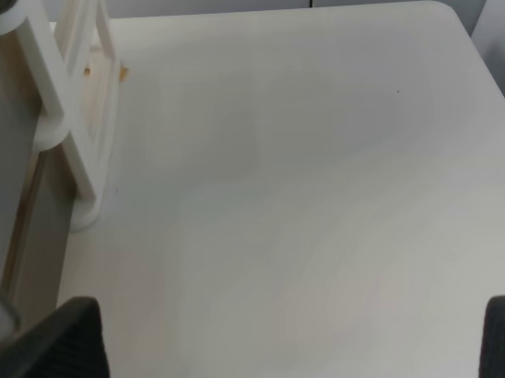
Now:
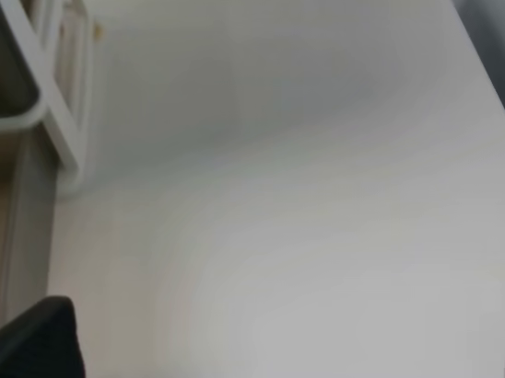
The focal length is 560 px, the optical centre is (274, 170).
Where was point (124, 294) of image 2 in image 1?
[137, 330]
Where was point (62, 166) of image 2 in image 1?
[79, 196]
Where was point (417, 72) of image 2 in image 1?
[442, 113]
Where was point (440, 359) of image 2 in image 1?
out of view
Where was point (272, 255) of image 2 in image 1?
[292, 292]
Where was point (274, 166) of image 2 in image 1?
[295, 202]
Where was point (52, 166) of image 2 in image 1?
[70, 197]
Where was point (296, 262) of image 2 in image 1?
[318, 300]
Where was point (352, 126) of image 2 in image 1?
[376, 164]
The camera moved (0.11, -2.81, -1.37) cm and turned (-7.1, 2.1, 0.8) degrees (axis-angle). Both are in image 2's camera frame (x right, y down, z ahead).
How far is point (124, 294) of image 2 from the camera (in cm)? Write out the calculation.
In image 1: (137, 330)
Lens distortion: small
Corrected for the turn = (137, 330) rotated by (7.1, -2.1, -0.8) degrees = (121, 260)
Disparity in y = 260 - 294 = -34 px
Pixels from centre = 260 - 170 = 90 px
Depth = (focal length * move down - pixels from centre * move ahead) / disparity = (560 * (-2.81) - 90 * (-1.37)) / (-34) = (-1573.6 - (-123.3)) / (-34) = -1450.3 / (-34) = 42.7 cm
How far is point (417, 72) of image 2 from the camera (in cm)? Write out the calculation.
In image 1: (442, 113)
Lens distortion: small
Corrected for the turn = (442, 113) rotated by (7.1, -2.1, -0.8) degrees = (422, 40)
Disparity in y = 40 - 72 = -32 px
Pixels from centre = 40 - 170 = -130 px
Depth = (focal length * move down - pixels from centre * move ahead) / disparity = (560 * (-2.81) - (-130) * (-1.37)) / (-32) = (-1573.6 - 178.1) / (-32) = -1751.7 / (-32) = 54.7 cm
